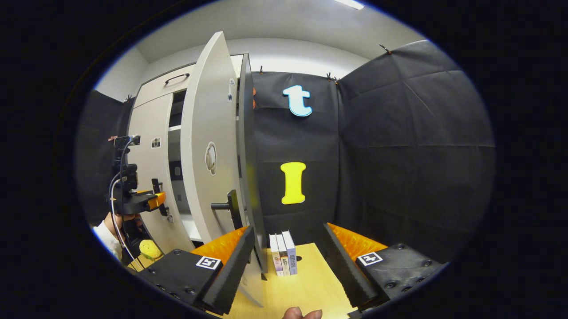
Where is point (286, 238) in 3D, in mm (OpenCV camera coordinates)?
(8, 367, 529)

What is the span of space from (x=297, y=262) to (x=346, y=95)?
47.69 inches

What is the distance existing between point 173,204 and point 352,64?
180.1 cm

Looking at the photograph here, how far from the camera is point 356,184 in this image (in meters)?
0.799

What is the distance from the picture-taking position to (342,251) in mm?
79

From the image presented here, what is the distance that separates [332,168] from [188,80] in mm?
985

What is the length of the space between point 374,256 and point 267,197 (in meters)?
0.828

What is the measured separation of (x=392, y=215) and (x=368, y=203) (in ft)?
0.621

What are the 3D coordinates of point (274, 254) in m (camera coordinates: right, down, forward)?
(-0.040, 0.413, 0.458)

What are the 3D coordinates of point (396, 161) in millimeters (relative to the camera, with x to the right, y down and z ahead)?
(525, -10, 517)

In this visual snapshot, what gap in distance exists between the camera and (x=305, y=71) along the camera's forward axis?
0.919m

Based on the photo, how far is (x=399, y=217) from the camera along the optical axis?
47.5cm

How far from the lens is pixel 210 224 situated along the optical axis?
0.151 meters

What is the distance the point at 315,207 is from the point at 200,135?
0.927 metres

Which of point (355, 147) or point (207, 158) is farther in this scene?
point (355, 147)

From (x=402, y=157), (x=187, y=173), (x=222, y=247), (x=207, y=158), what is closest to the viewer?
(x=222, y=247)

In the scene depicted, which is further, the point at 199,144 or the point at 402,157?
the point at 402,157

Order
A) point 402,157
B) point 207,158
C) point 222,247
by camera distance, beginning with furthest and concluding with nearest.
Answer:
point 402,157 > point 207,158 > point 222,247

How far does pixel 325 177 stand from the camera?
0.942 meters

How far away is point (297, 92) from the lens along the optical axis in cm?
85.9

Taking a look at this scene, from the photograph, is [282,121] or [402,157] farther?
[282,121]

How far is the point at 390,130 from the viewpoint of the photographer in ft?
1.764

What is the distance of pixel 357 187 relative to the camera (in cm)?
78.8
